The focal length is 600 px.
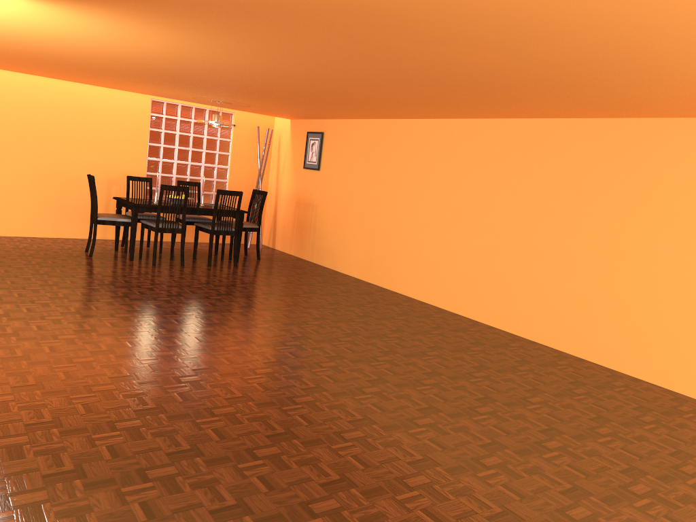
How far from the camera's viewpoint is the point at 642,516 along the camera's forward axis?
7.32 feet

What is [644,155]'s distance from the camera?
4.01 m

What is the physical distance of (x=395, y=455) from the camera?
2.49m

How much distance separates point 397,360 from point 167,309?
1.73 meters

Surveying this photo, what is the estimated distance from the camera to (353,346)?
157 inches

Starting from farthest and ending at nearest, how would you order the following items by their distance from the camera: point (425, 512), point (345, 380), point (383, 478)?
point (345, 380) → point (383, 478) → point (425, 512)

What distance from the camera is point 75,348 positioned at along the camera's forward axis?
10.8 ft

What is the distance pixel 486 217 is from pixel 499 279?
0.54m

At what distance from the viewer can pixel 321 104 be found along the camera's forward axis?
5.57 meters

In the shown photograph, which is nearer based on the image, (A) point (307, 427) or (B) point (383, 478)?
(B) point (383, 478)

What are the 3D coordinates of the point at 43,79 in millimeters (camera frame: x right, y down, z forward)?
(-3287, -1961, 6500)

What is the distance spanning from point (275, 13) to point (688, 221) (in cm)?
288

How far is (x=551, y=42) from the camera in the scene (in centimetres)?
235

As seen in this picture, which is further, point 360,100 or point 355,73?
point 360,100

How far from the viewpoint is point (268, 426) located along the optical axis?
8.57 ft

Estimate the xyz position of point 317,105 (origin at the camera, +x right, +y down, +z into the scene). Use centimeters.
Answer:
(-28, -147, 566)

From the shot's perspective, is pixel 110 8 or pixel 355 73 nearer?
pixel 110 8

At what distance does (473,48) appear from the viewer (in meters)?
2.61

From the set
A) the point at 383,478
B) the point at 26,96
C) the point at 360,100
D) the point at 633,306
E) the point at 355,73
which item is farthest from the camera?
the point at 26,96

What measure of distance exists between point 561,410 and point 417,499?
4.59 feet

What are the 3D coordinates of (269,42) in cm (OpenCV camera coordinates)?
(-39, -109, 301)

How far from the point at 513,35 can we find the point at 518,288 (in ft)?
9.32

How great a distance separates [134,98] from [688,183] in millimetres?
5863
